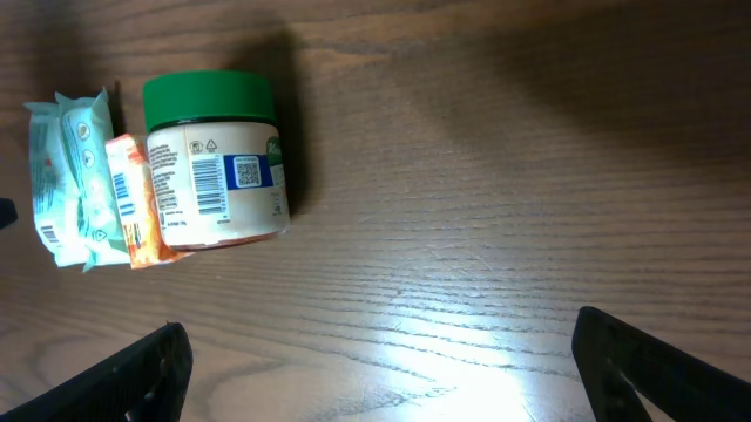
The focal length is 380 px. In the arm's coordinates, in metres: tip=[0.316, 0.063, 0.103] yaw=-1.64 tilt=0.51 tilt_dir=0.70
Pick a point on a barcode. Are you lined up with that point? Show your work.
Barcode: pixel (207, 168)
Where the gripper would land: (452, 261)
Error right in the image ≈ -0.104 m
Error up in the image ≈ 0.048 m
Image right, in the arm's axes = (cos(yaw), sin(yaw)) = (cos(-1.64), sin(-1.64)) = (-0.069, -0.998)
Image up, in the arm's axes = (-sin(yaw), cos(yaw)) = (0.998, -0.069)
Move = error right · image right + error up · image up = -0.104 · (-0.069, -0.998) + 0.048 · (0.998, -0.069) = (0.055, 0.100) m
Target = tip + move = (0.316, 0.063) + (0.055, 0.100) = (0.371, 0.163) m
Distance to move = √(0.055² + 0.100²) = 0.114 m
Lined up (within 0.02 m)? 0.114 ≥ 0.02, so no
